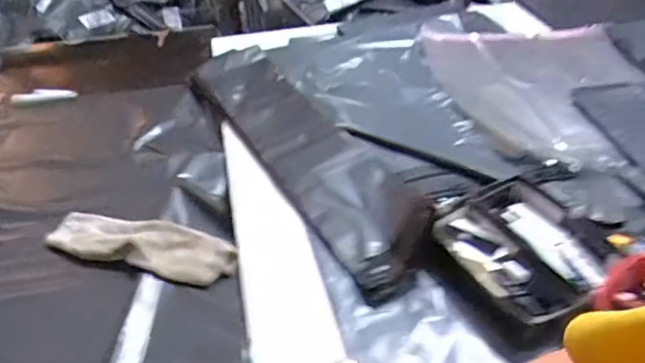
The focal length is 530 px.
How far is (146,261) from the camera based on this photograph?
86.3 cm

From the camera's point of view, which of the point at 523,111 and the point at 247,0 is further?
the point at 247,0

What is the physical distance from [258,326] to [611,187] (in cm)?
63.4

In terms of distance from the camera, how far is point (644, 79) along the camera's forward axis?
3.469 ft

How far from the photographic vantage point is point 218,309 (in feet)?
2.709

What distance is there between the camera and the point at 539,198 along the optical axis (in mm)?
865

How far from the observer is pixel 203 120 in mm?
1224

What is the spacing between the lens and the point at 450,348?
696mm

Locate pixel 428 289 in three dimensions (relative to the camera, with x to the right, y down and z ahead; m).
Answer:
(0.158, 0.161, 0.784)

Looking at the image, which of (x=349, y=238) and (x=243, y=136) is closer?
(x=349, y=238)

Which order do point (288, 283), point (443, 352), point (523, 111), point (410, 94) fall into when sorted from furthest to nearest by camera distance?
point (410, 94) → point (523, 111) → point (288, 283) → point (443, 352)

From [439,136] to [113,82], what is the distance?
3.930 feet

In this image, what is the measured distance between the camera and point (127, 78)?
5.663ft

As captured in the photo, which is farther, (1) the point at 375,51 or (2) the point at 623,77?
(1) the point at 375,51

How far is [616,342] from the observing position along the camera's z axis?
0.353 meters

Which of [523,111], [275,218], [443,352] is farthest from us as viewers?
[523,111]

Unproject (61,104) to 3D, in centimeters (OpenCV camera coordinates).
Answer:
(-65.9, -19.5, 133.3)

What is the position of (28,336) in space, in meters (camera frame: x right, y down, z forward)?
(-0.459, 0.241, 0.823)

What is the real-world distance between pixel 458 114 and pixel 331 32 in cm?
52.3

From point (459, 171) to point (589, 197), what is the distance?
0.216m

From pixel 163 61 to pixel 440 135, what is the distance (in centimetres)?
99.4

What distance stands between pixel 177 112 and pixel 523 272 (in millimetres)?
827

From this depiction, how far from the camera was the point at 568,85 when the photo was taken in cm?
108.2
